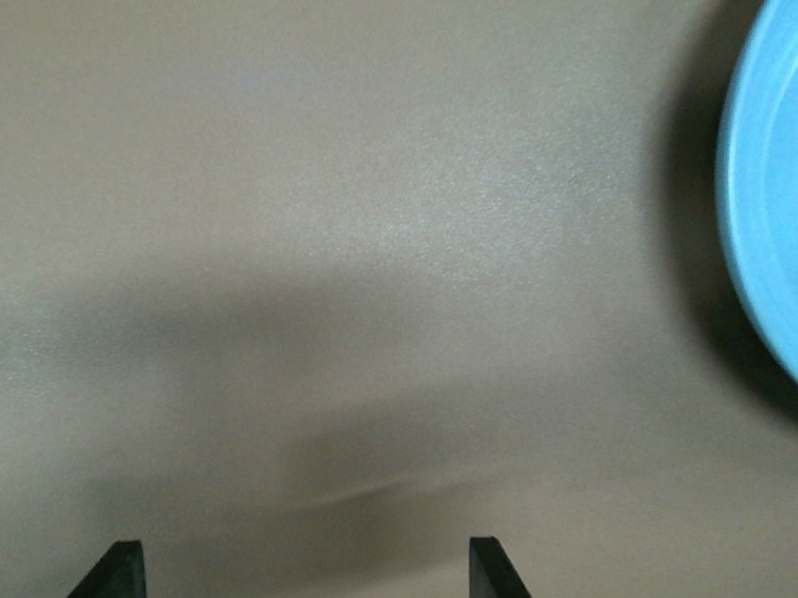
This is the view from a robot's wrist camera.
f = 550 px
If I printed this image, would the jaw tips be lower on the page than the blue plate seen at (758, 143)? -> yes
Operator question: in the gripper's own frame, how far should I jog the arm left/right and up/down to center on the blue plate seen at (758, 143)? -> 5.5 in to the right; 4.8 in up
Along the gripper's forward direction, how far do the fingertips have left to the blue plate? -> 0.8 in
